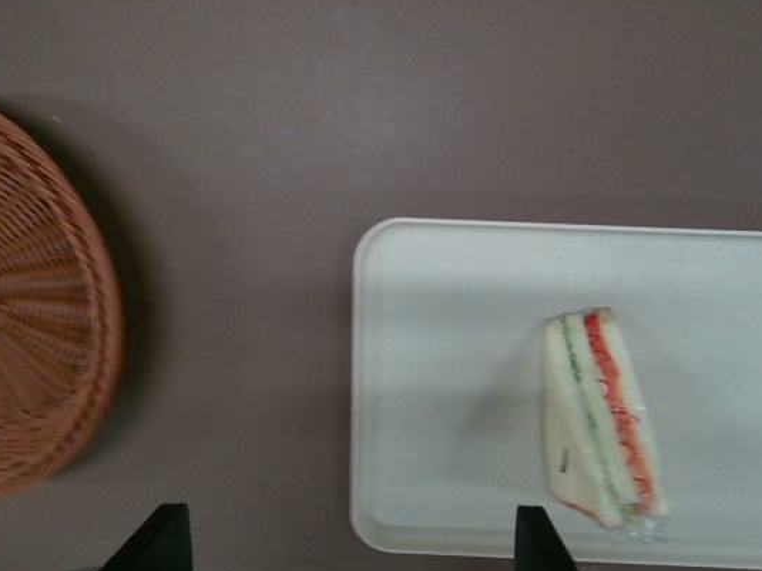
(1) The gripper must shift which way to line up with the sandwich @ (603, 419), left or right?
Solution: Pretty sure it's right.
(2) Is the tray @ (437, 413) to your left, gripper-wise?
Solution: no
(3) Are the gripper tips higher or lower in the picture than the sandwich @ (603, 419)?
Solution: In the picture, the gripper tips appear lower than the sandwich @ (603, 419).
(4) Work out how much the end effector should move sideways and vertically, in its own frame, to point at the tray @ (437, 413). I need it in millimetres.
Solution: In the gripper's own frame, pointing the fingers straight at the tray @ (437, 413) calls for a shift of 44 millimetres to the right and 50 millimetres down.
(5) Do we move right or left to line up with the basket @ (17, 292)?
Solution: I'm going with left.
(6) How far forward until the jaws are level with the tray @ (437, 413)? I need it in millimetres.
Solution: Around 254 millimetres to go.
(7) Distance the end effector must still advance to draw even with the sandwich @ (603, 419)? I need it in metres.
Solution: The sandwich @ (603, 419) is 0.176 metres ahead.
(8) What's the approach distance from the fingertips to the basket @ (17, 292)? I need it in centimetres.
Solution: 24.5 centimetres.
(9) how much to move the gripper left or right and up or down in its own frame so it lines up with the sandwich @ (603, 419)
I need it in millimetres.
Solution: Move 141 millimetres to the right and 30 millimetres down.
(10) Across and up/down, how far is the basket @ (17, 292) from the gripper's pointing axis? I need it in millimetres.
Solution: To line the gripper up with the basket @ (17, 292) in its own frame, it should move 262 millimetres to the left and 43 millimetres up.
